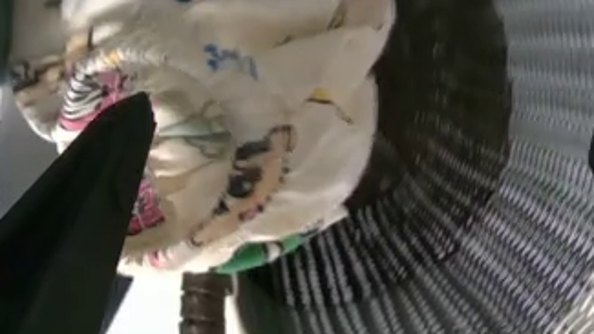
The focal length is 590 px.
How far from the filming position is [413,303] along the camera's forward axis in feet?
1.880

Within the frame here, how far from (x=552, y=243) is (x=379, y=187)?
23.6cm

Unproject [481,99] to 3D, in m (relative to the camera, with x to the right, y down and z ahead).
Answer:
(0.195, -0.071, 0.606)

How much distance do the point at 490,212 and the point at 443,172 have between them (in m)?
0.091

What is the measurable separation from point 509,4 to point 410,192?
0.250 meters

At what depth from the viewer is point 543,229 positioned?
511 mm

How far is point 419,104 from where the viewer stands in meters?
0.674

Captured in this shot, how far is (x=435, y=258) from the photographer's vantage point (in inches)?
23.86

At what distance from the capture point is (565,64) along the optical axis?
0.462 m

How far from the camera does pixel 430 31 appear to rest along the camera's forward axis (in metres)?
0.631

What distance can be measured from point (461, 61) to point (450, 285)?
9.22 inches

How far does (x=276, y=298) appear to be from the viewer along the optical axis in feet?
1.859

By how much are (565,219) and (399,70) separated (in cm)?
26.2

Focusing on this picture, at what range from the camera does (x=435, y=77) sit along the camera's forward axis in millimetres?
658

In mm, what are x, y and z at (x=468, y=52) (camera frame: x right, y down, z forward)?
(181, -121, 601)

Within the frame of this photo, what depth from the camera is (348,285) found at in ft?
1.988

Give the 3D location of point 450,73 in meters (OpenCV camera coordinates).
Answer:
(0.171, -0.104, 0.639)
